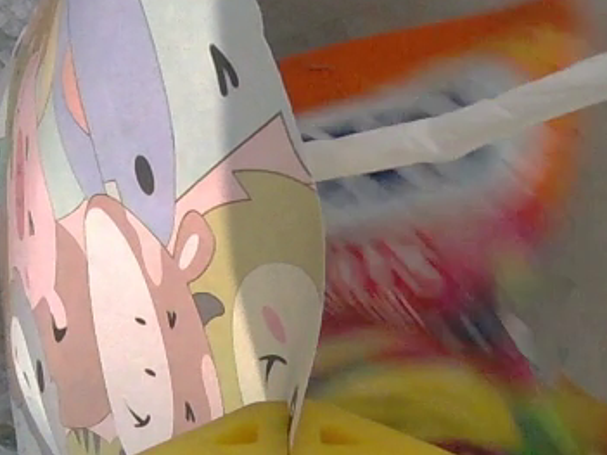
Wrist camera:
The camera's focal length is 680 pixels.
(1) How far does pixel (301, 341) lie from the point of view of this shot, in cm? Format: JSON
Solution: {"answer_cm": 8.7}
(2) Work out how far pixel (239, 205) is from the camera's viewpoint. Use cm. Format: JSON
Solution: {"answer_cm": 8.9}
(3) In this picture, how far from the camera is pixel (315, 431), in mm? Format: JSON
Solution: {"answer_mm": 82}
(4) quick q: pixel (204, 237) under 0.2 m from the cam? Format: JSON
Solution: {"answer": true}
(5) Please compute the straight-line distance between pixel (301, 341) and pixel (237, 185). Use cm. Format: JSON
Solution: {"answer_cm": 2.2}
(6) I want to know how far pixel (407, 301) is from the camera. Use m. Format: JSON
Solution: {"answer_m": 0.166}
